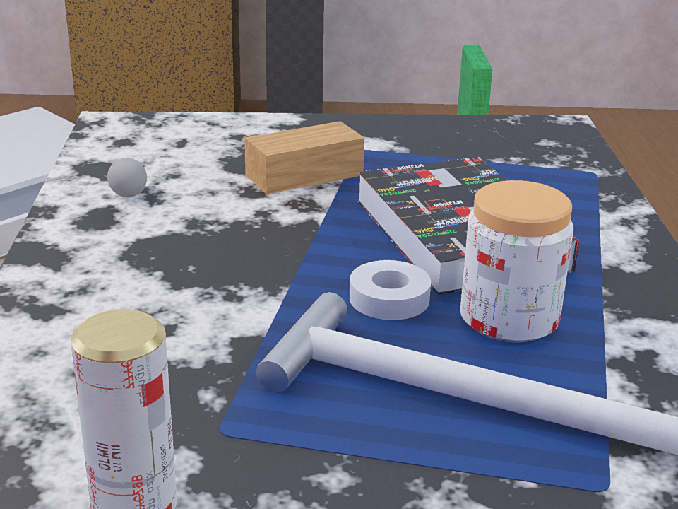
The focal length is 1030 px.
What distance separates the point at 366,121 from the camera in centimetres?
126.2

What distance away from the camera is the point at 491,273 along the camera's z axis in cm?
80.0

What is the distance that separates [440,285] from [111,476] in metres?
0.38

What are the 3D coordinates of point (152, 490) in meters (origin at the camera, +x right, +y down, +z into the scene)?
(-0.112, 0.141, 0.615)

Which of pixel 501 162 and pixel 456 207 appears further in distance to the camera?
pixel 501 162

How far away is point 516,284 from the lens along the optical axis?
2.611 feet

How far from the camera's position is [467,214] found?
3.148 ft

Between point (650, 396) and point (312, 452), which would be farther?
point (650, 396)

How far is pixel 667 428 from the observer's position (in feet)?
2.28

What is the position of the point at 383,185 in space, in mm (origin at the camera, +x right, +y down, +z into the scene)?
(43, -68, 1013)

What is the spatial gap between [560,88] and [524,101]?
12.9 cm

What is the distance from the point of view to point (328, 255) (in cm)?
95.1

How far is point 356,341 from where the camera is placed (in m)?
0.78

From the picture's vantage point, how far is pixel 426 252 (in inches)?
35.65

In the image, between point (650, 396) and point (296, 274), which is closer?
point (650, 396)

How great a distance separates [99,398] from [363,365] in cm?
24.7

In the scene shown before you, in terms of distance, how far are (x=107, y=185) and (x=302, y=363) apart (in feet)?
1.33
